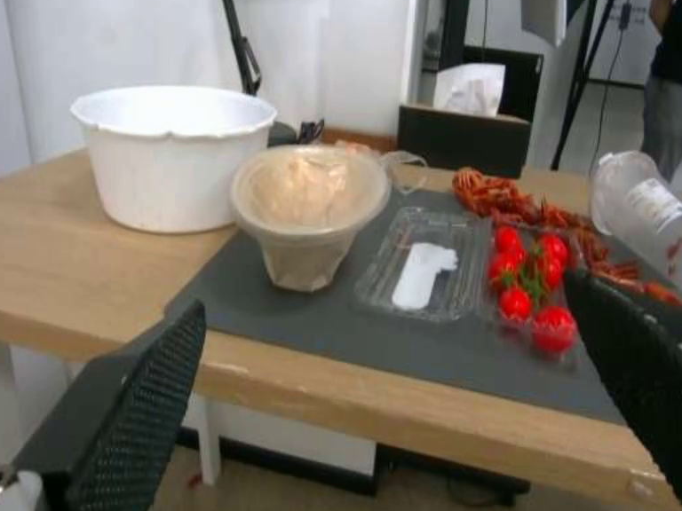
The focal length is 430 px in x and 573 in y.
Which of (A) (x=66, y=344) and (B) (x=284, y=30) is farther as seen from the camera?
(B) (x=284, y=30)

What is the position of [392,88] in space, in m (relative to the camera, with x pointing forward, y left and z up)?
(0.840, -0.101, 0.243)

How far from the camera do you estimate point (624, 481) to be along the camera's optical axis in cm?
27.2

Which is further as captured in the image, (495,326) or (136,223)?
(136,223)

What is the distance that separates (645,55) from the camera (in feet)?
7.422

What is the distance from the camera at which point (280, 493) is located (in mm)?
1205

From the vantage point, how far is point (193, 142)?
44.8cm

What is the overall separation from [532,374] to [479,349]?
0.043 meters

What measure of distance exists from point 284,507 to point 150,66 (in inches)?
35.45

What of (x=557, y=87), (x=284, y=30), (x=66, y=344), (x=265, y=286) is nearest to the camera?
(x=66, y=344)

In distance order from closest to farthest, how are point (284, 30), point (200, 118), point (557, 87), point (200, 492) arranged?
point (200, 118) → point (284, 30) → point (200, 492) → point (557, 87)

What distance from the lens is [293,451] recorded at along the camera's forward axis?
4.080 ft

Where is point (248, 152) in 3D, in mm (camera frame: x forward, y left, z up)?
(493, 105, 88)

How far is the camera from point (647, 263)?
50.7cm

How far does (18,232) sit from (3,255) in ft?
0.150

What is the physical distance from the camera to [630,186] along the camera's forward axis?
1.737ft

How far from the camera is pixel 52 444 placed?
0.076 meters

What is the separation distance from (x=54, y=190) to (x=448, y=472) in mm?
1139

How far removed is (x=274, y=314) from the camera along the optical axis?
0.383 m

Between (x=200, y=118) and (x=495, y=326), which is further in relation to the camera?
(x=200, y=118)

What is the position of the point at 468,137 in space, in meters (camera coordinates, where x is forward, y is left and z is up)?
(0.776, -0.229, 0.158)

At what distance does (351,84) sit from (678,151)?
5.576 feet

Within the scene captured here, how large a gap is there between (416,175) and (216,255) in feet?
1.328
